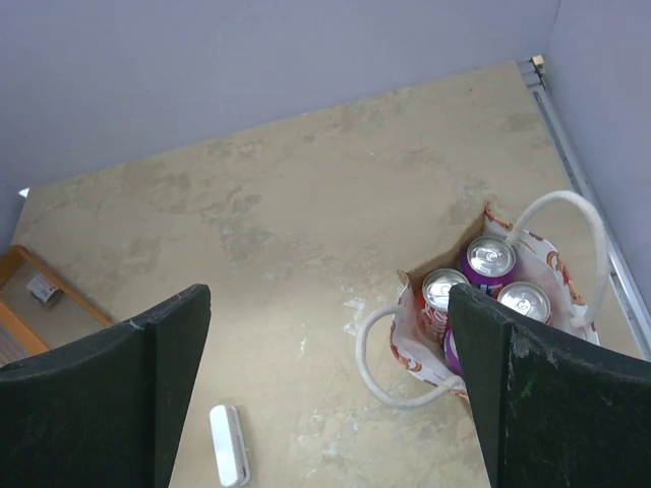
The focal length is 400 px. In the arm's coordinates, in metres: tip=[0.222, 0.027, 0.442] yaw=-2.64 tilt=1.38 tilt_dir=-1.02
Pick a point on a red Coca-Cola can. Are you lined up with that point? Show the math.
Red Coca-Cola can: pixel (434, 292)
Going straight down, the gripper lands at: (419, 407)
Offset right in the image ≈ 0.039 m
Offset up in the image ≈ 0.112 m
Image right, in the arm's axes = (cos(yaw), sin(yaw)) = (cos(-2.64), sin(-2.64)) = (-0.877, -0.481)
Image up, in the arm's axes = (-sin(yaw), cos(yaw)) = (0.481, -0.877)
Move = offset right * image right + offset up * image up = 0.039 * (-0.877, -0.481) + 0.112 * (0.481, -0.877) = (0.020, -0.117) m
Goal = tip + move = (0.222, 0.027) + (0.020, -0.117) = (0.242, -0.090) m
Distance to move = sqrt(0.020^2 + (-0.117)^2) = 0.119 m
Lined up (within 0.02 m)? 0.119 >= 0.02, so no
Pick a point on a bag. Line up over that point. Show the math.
Bag: pixel (541, 266)
Going straight down, the gripper lands at: (419, 407)
Offset right in the image ≈ 0.158 m
Offset up in the image ≈ 0.131 m
Image right, in the arm's axes = (cos(yaw), sin(yaw)) = (cos(-2.64), sin(-2.64)) = (-0.877, -0.481)
Image up, in the arm's axes = (-sin(yaw), cos(yaw)) = (0.481, -0.877)
Move = offset right * image right + offset up * image up = 0.158 * (-0.877, -0.481) + 0.131 * (0.481, -0.877) = (-0.076, -0.191) m
Goal = tip + move = (0.222, 0.027) + (-0.076, -0.191) = (0.146, -0.164) m
Distance to move = sqrt((-0.076)^2 + (-0.191)^2) = 0.206 m
Already lined up (within 0.02 m)? 0.206 >= 0.02, so no
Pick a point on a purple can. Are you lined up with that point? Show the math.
Purple can: pixel (489, 258)
Going straight down, the gripper lands at: (419, 407)
Offset right in the image ≈ 0.105 m
Offset up in the image ≈ 0.149 m
Image right, in the arm's axes = (cos(yaw), sin(yaw)) = (cos(-2.64), sin(-2.64)) = (-0.877, -0.481)
Image up, in the arm's axes = (-sin(yaw), cos(yaw)) = (0.481, -0.877)
Move = offset right * image right + offset up * image up = 0.105 * (-0.877, -0.481) + 0.149 * (0.481, -0.877) = (-0.020, -0.181) m
Goal = tip + move = (0.222, 0.027) + (-0.020, -0.181) = (0.202, -0.154) m
Distance to move = sqrt((-0.020)^2 + (-0.181)^2) = 0.182 m
Lined up (within 0.02 m)? 0.182 >= 0.02, so no
